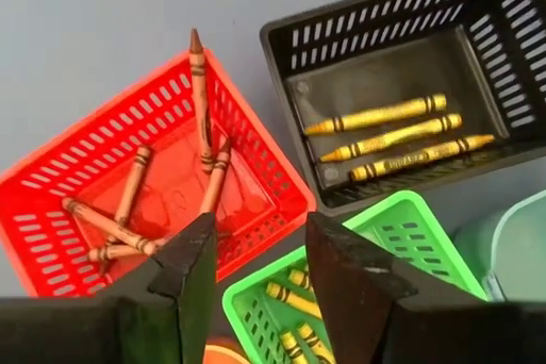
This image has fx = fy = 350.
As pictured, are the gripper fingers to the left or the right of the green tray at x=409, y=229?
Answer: left
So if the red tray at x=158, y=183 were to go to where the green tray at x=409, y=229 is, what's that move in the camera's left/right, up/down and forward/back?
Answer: right 14.7 centimeters, down 2.3 centimeters and back 5.1 centimeters
